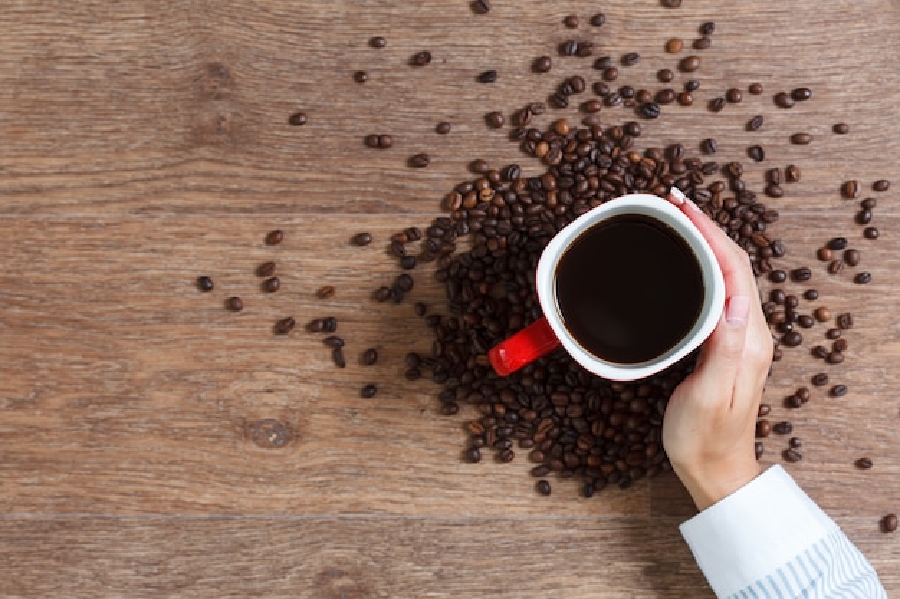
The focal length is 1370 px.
does the camera sit more than 30 centimetres from the black coffee at pixel (628, 289)
(yes/no) -> yes
Please tell me the depth of the red mug at pixel (623, 332) as seen from the camera. In centimetres, please. Number only. -> 67.4
What depth would a depth sensor at the camera report for the spot at pixel (86, 216) (centimetres)? Number only. -> 77.6
What's the range from the camera to the spot at pixel (207, 207) (centimetres)? Number only. -> 77.4
